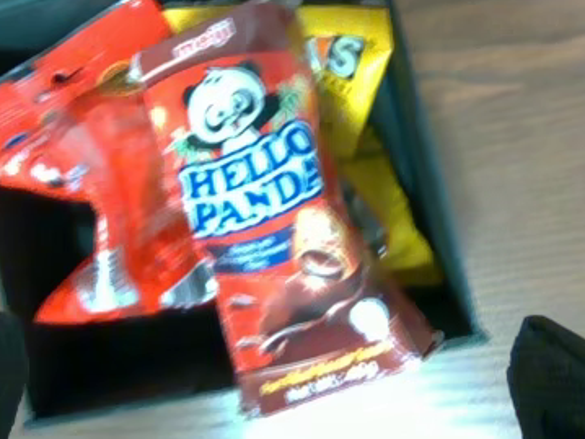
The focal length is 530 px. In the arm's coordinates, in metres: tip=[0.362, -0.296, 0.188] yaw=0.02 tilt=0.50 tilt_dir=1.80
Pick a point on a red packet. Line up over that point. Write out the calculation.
Red packet: at (326, 328)
Where the gripper would land: (288, 264)
Offset right in the image ≈ 0.014 m
Offset up in the image ≈ -0.021 m
Image right, in the arm's axes = (cos(yaw), sin(yaw)) = (cos(0.02), sin(0.02)) = (1.000, 0.020)
Image up, in the arm's axes = (-sin(yaw), cos(yaw)) = (-0.020, 1.000)
Move = offset right × image right + offset up × image up = 0.014 × (1.000, 0.020) + (-0.021) × (-0.020, 1.000) = (0.014, -0.021) m
Goal = tip + move = (0.362, -0.296) + (0.014, -0.021) = (0.376, -0.317) m
Distance to move = √(0.014² + (-0.021)²) = 0.025 m
Lined up before moving (within 0.02 m)? 0.025 ≥ 0.02, so no
